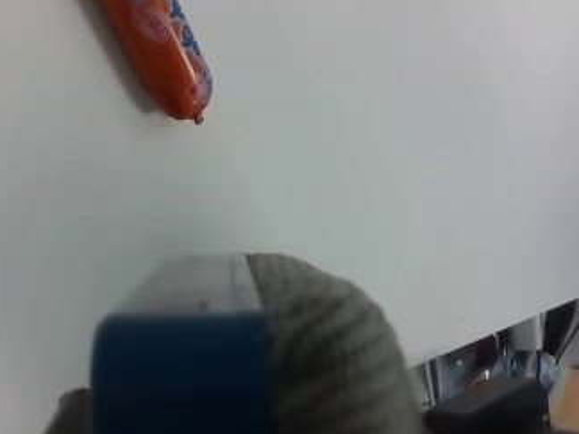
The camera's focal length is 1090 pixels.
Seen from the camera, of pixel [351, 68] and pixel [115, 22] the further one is pixel [351, 68].
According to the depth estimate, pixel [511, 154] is seventy-seven centimetres from the camera.
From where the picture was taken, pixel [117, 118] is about forty-eight centimetres away.
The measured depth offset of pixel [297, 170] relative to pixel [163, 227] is eight centimetres.
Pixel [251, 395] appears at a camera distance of eight centimetres.
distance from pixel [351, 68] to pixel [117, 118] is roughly eighteen centimetres
